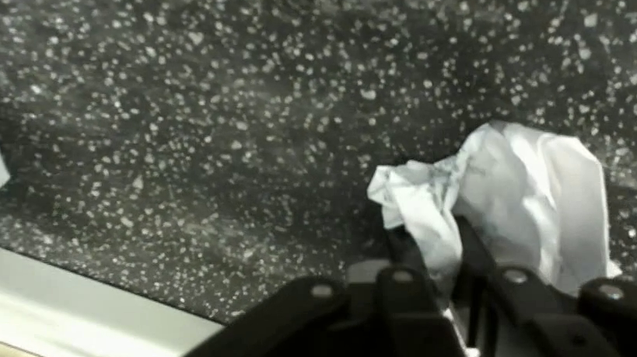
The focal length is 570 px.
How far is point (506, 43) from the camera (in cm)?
14.7
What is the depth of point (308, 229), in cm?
19.6
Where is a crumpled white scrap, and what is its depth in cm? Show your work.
Pixel: (538, 192)
Edges: (373, 201), (607, 211)
Span in the image = √((607 − 373)² + (211 − 201)²) = 234 px
True span ≈ 6.5 cm
Distance from the camera = focal length × true span ÷ span in the image = 570 × 6.5 ÷ 234 = 15.8 cm
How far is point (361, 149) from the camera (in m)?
0.173
